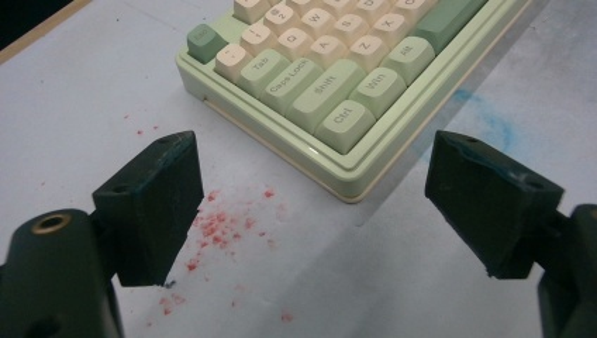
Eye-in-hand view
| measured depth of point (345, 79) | 14.2 cm |
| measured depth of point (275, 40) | 16.9 cm |
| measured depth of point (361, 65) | 14.8 cm |
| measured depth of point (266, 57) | 16.0 cm |
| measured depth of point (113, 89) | 23.8 cm |
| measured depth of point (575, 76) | 14.7 cm |
